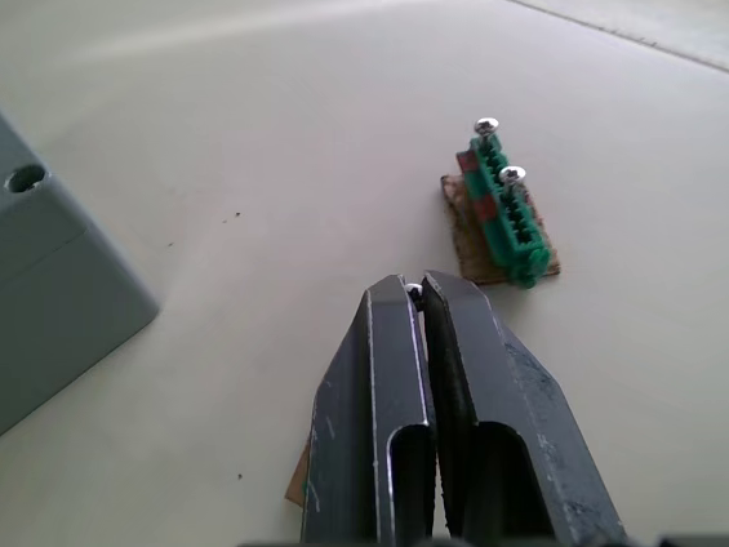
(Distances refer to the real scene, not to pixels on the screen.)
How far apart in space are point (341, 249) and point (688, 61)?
0.141 m

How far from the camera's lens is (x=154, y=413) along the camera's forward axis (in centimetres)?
12.1

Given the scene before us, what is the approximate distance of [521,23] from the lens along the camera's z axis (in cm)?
19.4

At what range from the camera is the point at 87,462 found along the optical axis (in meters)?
0.116

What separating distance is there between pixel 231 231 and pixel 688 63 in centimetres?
16.6

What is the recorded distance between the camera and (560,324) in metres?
0.123

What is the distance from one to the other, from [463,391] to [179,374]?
0.278 ft

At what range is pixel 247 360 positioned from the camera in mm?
126

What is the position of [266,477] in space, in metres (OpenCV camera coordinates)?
(-0.021, 0.045, 0.110)

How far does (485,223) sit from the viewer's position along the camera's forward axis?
5.30 inches

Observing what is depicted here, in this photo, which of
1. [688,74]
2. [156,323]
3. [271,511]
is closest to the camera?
[271,511]

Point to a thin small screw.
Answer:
[412, 288]

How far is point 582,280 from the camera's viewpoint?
0.129 m

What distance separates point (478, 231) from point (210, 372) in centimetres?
8.0

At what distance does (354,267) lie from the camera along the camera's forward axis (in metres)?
0.139

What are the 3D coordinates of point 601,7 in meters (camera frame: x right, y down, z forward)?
(0.094, -0.105, 0.196)

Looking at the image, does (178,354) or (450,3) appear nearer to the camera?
(178,354)

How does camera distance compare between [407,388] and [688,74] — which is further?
[688,74]
